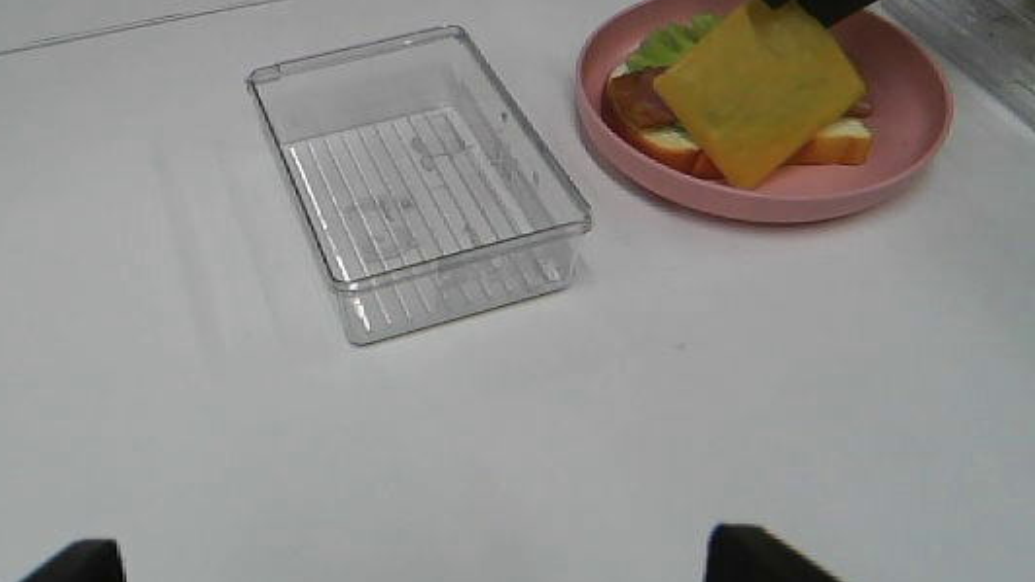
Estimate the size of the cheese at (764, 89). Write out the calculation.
True size ≈ 7.8 cm
Edges: (715, 30), (806, 139)
Size in the image = √((806 − 715)² + (139 − 30)²) = 142 px
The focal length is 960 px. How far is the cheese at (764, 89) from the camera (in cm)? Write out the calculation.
Distance = focal length × true size / size in the image = 960 × 7.8 / 142 = 52.7 cm
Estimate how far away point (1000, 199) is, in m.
0.532
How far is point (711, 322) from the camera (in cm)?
47.9
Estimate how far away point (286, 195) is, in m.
0.554
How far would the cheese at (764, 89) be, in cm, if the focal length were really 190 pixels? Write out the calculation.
Distance = focal length × true size / size in the image = 190 × 7.8 / 142 = 10.4 cm
